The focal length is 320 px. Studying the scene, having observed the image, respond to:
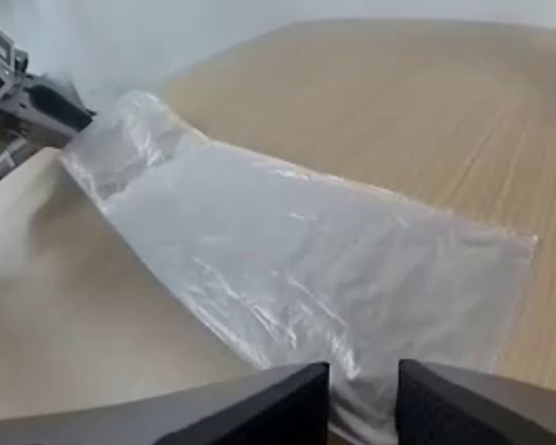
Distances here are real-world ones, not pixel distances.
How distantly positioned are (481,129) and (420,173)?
0.240 ft

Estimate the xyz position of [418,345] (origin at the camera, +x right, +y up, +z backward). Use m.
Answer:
(0.052, -0.049, -0.110)

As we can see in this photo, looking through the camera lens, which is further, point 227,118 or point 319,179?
point 227,118

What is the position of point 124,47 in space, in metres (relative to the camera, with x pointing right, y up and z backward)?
(-0.869, 0.911, -1.576)

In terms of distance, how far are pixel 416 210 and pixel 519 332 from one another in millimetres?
83

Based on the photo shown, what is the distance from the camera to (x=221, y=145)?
0.940 feet

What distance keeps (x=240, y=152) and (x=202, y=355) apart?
0.172m

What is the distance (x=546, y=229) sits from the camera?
0.120 m

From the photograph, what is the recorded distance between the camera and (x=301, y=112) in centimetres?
29.4

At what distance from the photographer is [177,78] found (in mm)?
573

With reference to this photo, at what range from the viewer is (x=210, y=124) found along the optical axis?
335 millimetres

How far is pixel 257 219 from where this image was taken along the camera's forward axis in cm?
19.6

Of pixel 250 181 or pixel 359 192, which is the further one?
pixel 250 181

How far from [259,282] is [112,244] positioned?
13.2 cm

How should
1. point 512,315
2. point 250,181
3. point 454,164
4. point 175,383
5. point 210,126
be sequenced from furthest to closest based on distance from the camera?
point 210,126
point 250,181
point 454,164
point 175,383
point 512,315

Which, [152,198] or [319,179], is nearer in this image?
[319,179]

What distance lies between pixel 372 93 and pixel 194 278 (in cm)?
23.4

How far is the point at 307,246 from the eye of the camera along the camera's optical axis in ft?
0.547

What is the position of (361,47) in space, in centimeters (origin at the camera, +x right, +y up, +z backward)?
(11.6, 26.6, -42.4)

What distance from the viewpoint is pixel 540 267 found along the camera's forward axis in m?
0.109

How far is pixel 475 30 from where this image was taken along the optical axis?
394mm

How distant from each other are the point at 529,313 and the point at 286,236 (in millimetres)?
127

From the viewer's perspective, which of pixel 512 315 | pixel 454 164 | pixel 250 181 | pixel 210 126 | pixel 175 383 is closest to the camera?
pixel 512 315
